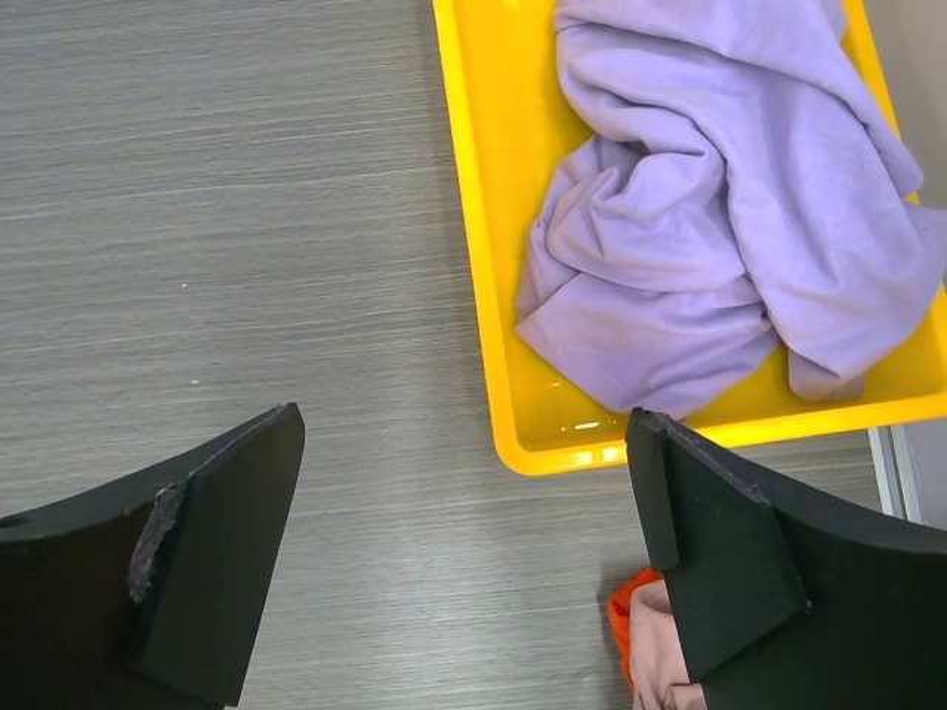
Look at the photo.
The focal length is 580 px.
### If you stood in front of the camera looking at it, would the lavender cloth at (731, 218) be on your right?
no

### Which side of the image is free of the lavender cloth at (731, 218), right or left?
left

